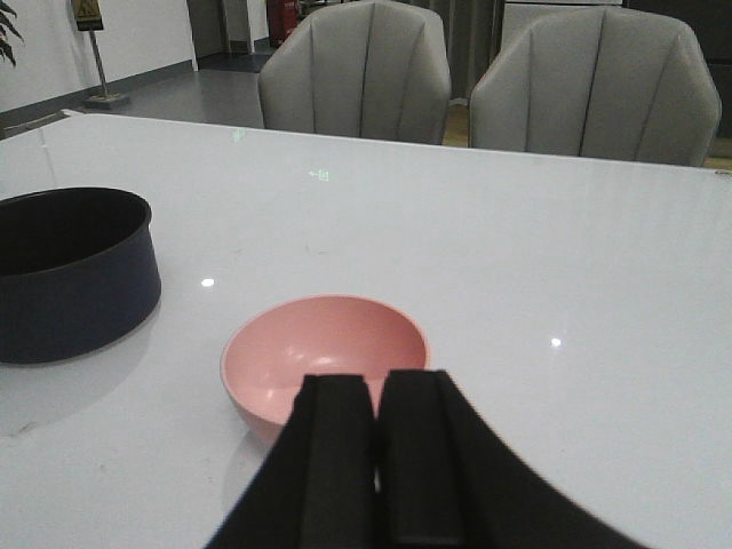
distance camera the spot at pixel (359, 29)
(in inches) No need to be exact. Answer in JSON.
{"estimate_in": 55}
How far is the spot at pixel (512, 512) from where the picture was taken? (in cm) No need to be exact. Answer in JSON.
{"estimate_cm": 7}
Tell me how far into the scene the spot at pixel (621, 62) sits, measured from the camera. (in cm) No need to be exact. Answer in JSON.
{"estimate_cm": 119}
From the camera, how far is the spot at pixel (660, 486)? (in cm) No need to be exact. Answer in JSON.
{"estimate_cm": 35}
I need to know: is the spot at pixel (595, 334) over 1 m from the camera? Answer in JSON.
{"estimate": false}
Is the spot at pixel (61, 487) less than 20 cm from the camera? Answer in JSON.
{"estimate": false}
